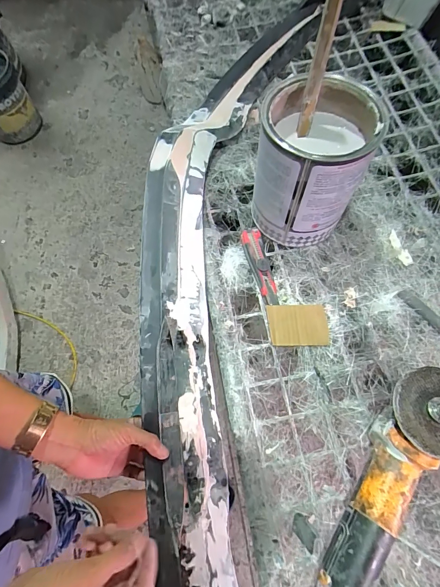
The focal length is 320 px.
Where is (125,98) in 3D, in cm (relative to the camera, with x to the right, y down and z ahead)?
(-52.2, -107.9, 176.4)

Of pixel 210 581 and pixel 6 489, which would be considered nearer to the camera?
pixel 210 581

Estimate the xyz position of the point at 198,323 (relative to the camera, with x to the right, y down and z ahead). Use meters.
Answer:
(-0.033, 0.045, 0.479)

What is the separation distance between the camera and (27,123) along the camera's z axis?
64.95 inches

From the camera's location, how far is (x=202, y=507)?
38.1cm

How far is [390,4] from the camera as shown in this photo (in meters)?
0.764

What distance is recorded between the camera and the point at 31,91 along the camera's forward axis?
1.769 m

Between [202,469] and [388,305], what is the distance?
38.4 centimetres

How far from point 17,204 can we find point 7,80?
55.9 centimetres

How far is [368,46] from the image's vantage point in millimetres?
783

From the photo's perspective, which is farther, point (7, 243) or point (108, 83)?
point (108, 83)

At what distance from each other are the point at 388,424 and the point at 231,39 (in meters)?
0.977

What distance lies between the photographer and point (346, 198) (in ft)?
1.574

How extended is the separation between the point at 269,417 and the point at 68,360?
3.518 feet

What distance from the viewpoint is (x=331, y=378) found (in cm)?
49.1

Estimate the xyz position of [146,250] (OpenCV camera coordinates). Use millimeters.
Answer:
(-124, -72, 536)

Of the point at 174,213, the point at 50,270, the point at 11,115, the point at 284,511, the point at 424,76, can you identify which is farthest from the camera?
the point at 11,115

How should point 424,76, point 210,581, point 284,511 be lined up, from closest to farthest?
point 210,581
point 284,511
point 424,76

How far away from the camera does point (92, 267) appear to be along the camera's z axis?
143.2 cm

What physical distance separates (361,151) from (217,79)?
1.728 feet

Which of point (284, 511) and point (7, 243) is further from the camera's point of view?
point (7, 243)

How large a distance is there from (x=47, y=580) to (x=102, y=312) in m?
1.127

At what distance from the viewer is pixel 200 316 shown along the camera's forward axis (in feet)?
1.590
